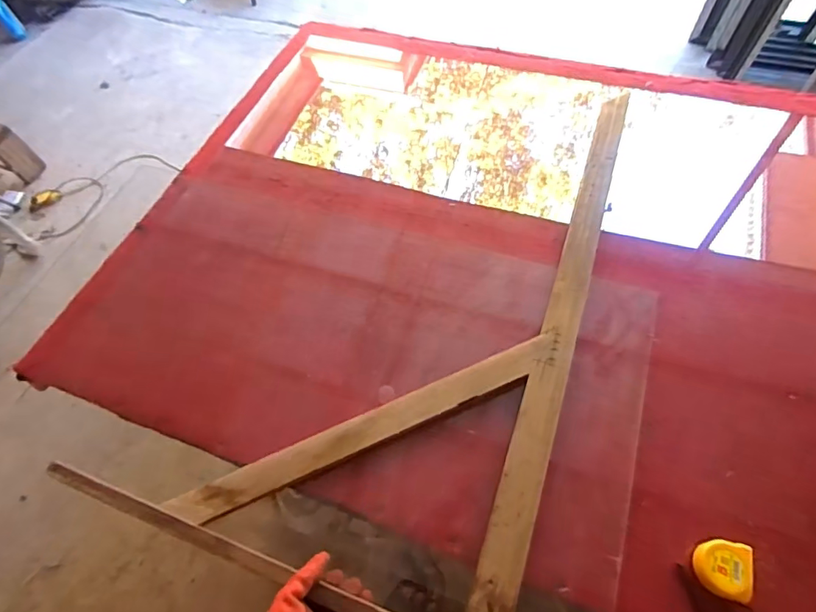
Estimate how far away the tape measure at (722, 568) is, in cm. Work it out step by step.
Edges: (723, 539), (724, 599)
Real size ~ 8.3 cm
Size in pixels = sqrt((724 - 723)**2 + (599 - 539)**2) = 60 px
Focal length ~ 480 px
Depth = focal length * real size / size in pixels = 480 * 8.3 / 60 = 66.4 cm
